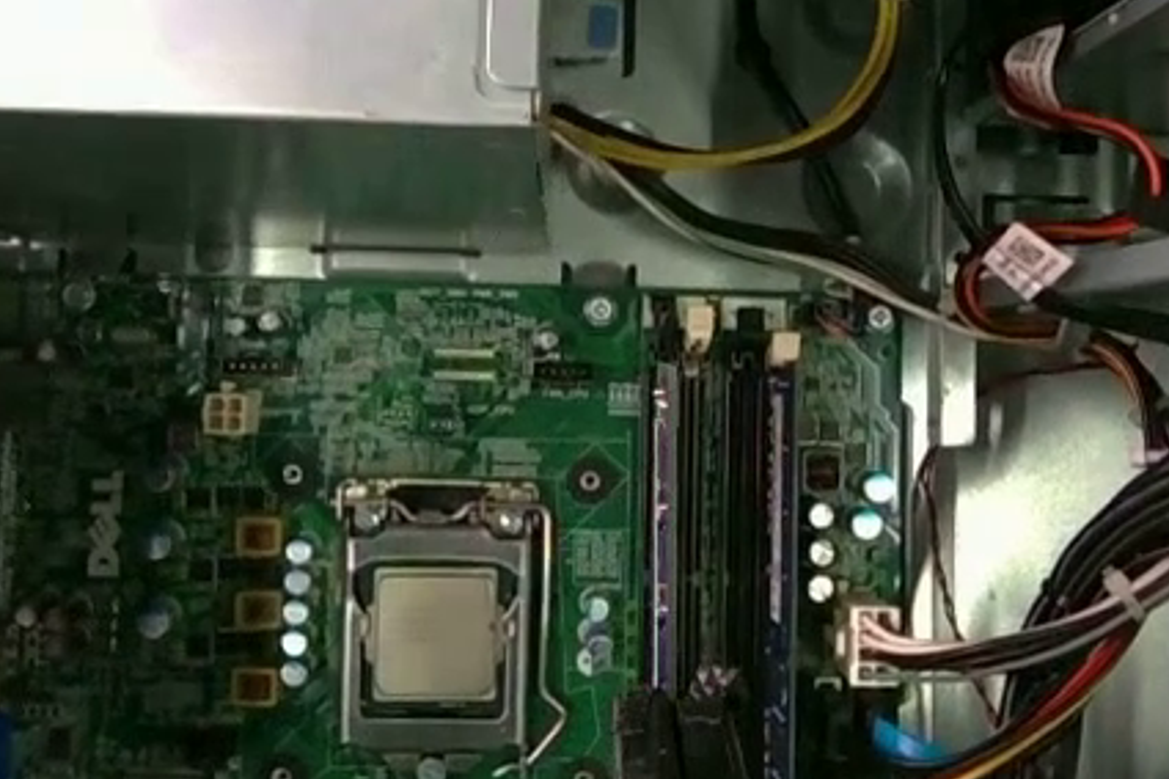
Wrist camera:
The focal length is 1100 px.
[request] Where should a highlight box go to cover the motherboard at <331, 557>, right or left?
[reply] Left.
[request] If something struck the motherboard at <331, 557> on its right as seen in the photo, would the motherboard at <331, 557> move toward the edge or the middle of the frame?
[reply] The edge.
